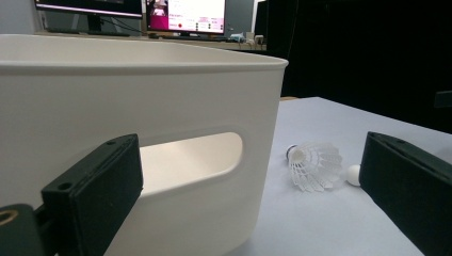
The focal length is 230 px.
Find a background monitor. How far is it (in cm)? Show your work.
Position in the image: (186, 17)
Endpoints: (146, 17), (224, 17)
Size in the image = 224 - 146 = 78 px
True size ~ 59.6 cm
Distance from the camera = focal length * true size / size in the image = 230 * 59.6 / 78 = 175.7 cm
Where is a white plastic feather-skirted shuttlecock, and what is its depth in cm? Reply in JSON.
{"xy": [309, 175], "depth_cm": 30.0}
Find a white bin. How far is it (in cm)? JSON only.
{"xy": [92, 91], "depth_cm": 8.7}
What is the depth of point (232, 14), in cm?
246.3
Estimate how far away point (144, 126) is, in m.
0.102
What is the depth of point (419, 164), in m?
0.068
